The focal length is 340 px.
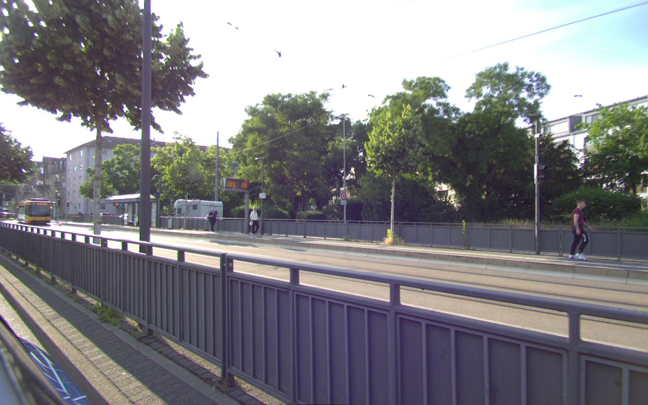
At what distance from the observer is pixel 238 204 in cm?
4491

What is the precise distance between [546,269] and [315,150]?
23.3 meters

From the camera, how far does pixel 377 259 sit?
38.4ft

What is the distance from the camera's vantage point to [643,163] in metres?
22.1

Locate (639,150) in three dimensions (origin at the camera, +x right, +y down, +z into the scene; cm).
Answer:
(2086, -325, 2189)

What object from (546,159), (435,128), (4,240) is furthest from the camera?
(546,159)

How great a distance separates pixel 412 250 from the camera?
39.3 ft

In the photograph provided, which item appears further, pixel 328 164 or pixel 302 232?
pixel 328 164

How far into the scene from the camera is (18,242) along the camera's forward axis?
8.68 meters

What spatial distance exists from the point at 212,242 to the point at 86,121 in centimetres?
1311

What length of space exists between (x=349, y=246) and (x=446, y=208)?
44.6ft

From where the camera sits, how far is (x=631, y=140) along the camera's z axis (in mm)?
22670

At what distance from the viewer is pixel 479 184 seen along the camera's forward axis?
2556cm

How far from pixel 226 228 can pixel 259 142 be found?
898cm

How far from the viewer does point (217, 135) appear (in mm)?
41135

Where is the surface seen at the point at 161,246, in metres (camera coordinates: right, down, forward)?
(-7.71, 2.16, 16.43)

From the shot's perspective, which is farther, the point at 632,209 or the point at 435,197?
the point at 435,197

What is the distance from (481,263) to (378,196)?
14.0 metres

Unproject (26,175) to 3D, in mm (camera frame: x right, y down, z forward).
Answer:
(-16093, -1377, 18520)

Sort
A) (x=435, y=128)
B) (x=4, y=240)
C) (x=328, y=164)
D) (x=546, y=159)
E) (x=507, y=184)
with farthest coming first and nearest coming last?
(x=328, y=164)
(x=507, y=184)
(x=546, y=159)
(x=435, y=128)
(x=4, y=240)

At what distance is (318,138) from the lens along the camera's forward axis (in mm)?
29276

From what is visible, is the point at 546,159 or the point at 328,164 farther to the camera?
the point at 328,164

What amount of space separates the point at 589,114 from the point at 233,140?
48.6m
